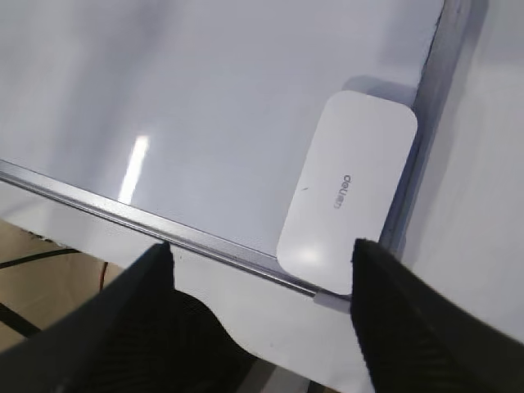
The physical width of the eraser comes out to 59 millimetres.
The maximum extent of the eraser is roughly 127 millimetres.
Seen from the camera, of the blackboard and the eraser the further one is the blackboard.
